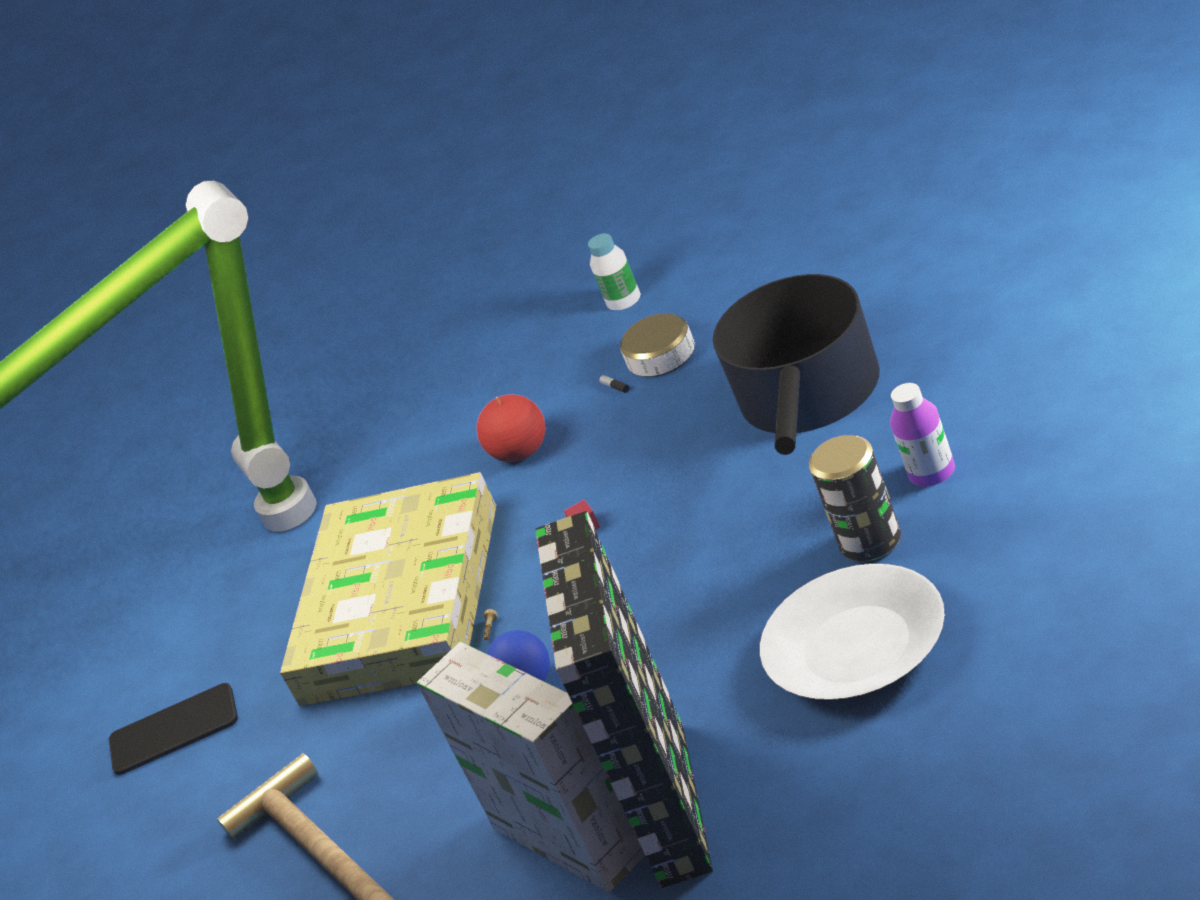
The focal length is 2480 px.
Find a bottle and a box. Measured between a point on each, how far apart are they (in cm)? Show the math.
Bottle: pixel (612, 273), depth ≈ 303.8 cm
Box: pixel (531, 764), depth ≈ 223.5 cm
Offset across the image ≈ 50.5 cm
Depth offset = 303.8 - 223.5 = 80.3 cm
Straight-line distance = √(offset across the image² + depth offset²) = √(50.5² + 80.3²) = 94.9 cm
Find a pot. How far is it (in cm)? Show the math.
Position in the image: (790, 336)
Edges: (731, 388), (868, 330)
Size in the image = √((868 - 731)² + (388 - 330)²) = 149 px
Actual size ≈ 16.4 cm
Distance from the camera = focal length · actual size / size in the image = 2480 · 16.4 / 149 = 273.0 cm
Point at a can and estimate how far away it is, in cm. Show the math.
Position in the image: (855, 498)
Edges: (833, 438), (877, 558)
Size in the image = √((877 - 833)² + (558 - 438)²) = 128 px
Actual size ≈ 13.3 cm
Distance from the camera = focal length · actual size / size in the image = 2480 · 13.3 / 128 = 257.7 cm
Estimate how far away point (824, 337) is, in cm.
286.7
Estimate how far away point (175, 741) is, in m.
2.693
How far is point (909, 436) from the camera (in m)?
2.572
